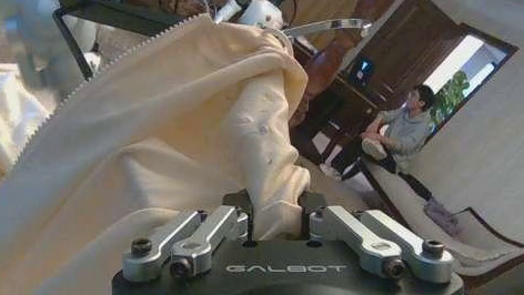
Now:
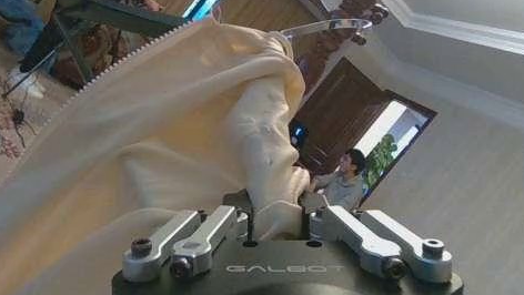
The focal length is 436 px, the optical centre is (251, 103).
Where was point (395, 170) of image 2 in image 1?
[465, 109]
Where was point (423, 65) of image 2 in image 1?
out of view
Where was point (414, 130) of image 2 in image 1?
[490, 67]
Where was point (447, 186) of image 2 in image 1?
[523, 126]
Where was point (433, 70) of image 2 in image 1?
[517, 1]
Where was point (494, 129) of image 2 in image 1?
out of view
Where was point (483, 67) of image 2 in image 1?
out of view
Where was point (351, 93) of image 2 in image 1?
[422, 27]
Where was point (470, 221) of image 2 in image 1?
out of view
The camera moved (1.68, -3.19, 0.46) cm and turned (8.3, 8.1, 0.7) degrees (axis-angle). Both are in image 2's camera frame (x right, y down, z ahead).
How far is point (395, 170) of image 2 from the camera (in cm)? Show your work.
Match in image 1: (465, 109)
Lens distortion: small
With the camera's turn undone = (465, 109) rotated by (-8.3, -8.1, -0.7) degrees = (395, 169)
Disparity in y = 169 - 170 = -1 px, too small to triangulate
Estimated depth ≈ 477.1 cm
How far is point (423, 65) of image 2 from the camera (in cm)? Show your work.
Match in image 1: out of view, so can't triangulate
Estimated depth ≈ 504.9 cm
